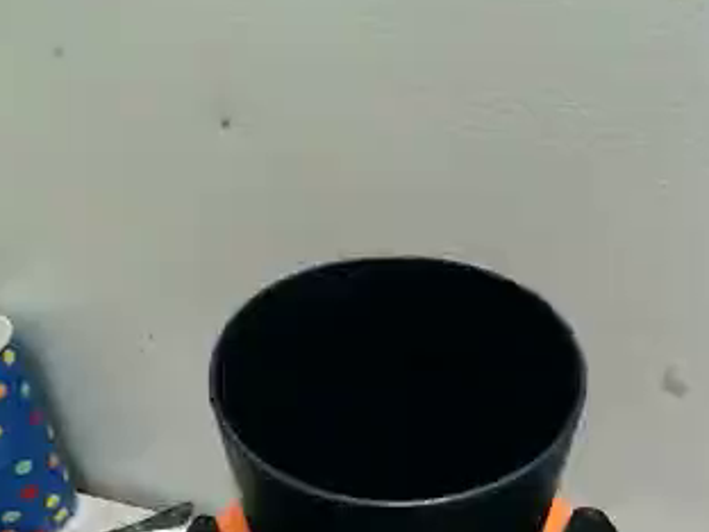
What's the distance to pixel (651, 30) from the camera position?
19.0 cm.
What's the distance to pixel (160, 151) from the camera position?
27.5 cm.
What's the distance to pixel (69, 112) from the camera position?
28.8 cm.
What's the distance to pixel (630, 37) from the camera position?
19.2 cm.
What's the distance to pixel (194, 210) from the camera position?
27.9 cm.
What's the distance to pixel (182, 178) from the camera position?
27.6 cm.
